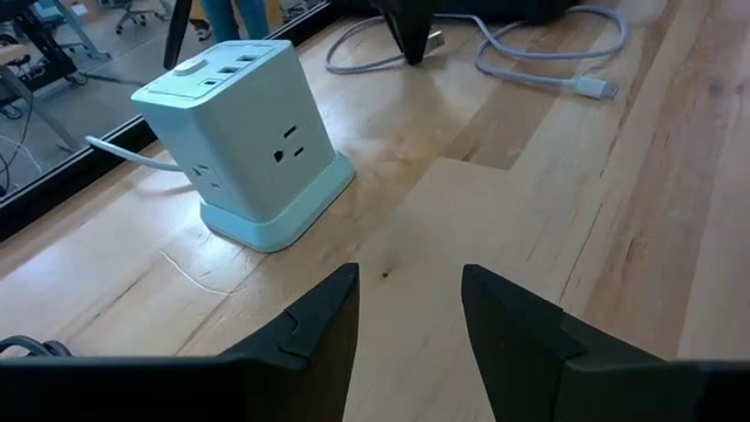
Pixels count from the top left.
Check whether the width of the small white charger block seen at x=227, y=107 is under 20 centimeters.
yes

